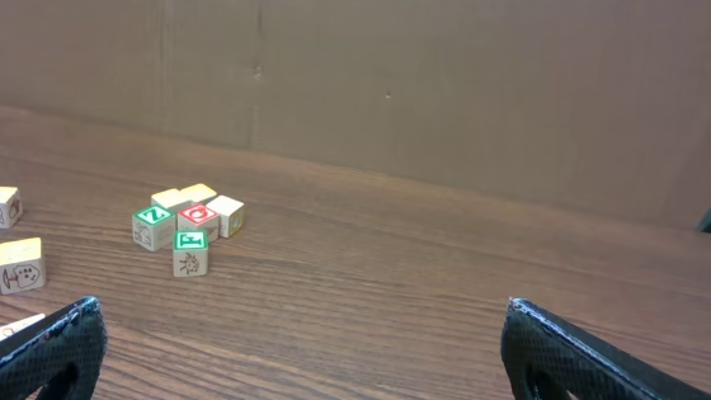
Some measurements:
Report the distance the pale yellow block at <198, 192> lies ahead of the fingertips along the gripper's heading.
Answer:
338 mm.
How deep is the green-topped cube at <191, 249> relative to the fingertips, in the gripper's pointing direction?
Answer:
234 mm.
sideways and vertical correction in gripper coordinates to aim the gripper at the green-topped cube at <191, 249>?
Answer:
Left by 100 mm, down by 148 mm.
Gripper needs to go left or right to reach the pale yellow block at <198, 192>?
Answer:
Left.
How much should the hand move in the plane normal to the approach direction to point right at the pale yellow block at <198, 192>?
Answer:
Left by 117 mm, down by 144 mm.
